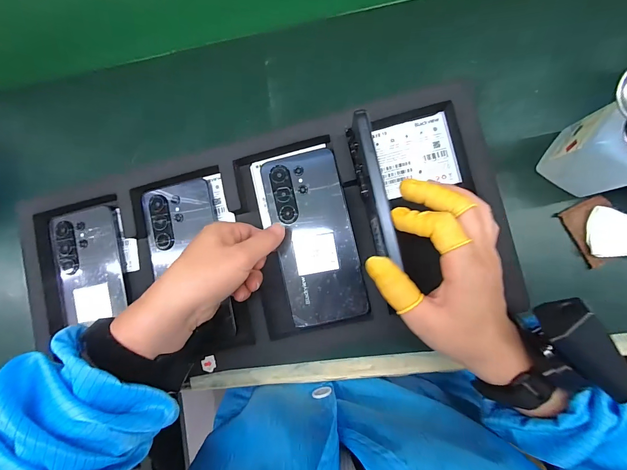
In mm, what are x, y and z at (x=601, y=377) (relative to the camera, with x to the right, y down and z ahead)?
(184, 91, 197)

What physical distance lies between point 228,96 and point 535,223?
0.351m

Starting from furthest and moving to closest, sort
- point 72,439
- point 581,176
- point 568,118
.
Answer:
point 568,118
point 581,176
point 72,439

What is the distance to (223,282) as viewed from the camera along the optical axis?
0.769ft

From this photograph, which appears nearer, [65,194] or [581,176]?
[581,176]

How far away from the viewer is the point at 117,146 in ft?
1.174

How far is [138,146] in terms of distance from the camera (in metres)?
0.356

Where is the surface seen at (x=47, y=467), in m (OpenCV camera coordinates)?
(-0.162, 0.142, 0.188)

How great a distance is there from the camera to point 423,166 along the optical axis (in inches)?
12.06

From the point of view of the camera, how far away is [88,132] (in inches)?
14.20

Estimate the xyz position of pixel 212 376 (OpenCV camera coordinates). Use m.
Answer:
(-0.109, 0.153, 0.332)

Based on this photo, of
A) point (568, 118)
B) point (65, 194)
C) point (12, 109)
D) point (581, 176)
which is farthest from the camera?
point (12, 109)

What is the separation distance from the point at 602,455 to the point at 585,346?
101 millimetres

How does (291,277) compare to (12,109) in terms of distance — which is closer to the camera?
(291,277)

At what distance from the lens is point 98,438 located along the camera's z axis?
0.198 m

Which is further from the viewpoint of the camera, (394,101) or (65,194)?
(65,194)

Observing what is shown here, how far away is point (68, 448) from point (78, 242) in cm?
22.0

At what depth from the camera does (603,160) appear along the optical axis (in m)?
0.237

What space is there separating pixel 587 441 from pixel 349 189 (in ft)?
0.843

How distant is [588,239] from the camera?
0.949ft

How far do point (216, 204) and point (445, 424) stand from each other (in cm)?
29.0

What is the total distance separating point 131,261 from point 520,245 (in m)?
0.412

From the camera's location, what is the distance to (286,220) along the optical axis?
0.307 metres
